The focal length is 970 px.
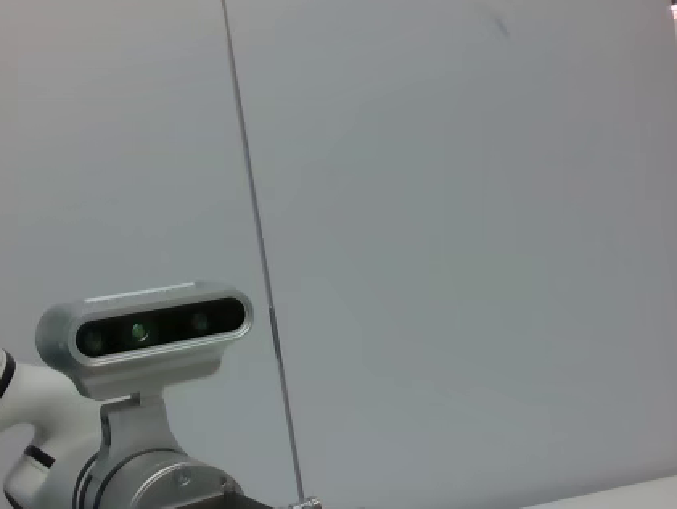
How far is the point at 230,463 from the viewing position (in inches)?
33.17

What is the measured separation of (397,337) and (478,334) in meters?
0.07

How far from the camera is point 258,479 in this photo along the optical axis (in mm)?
848

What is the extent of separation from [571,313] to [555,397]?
0.08m

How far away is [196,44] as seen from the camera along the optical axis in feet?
2.69

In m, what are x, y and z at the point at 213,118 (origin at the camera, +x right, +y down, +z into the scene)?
(-0.105, -0.114, 0.827)

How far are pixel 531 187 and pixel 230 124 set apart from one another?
27.4cm

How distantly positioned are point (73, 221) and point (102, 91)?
109mm

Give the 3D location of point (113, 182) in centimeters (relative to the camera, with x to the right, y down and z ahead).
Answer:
(-18.7, -5.9, 81.3)

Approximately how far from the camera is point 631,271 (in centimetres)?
90.0

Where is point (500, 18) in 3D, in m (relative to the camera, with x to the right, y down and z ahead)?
(0.142, -0.206, 0.869)

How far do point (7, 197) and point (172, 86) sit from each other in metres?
0.16

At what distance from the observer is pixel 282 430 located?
85.1cm

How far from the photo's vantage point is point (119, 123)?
812 mm

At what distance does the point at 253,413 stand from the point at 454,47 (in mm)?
364

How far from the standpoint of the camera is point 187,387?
0.83 metres

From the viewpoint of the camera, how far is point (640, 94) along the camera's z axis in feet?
2.92

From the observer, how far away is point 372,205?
33.79 inches
